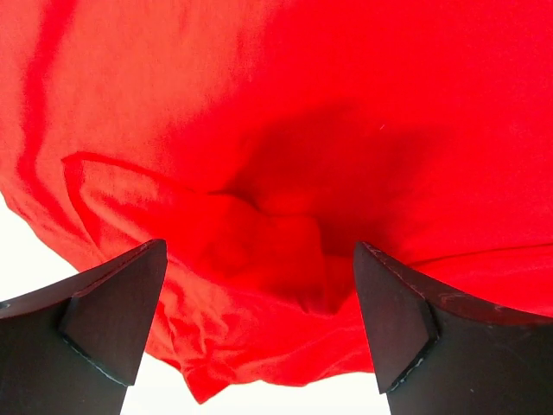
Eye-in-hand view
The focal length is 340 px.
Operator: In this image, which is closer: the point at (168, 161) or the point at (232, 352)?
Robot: point at (168, 161)
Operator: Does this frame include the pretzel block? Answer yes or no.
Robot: no
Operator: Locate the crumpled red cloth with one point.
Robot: (259, 251)
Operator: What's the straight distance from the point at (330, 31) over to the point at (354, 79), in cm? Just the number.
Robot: 2.2
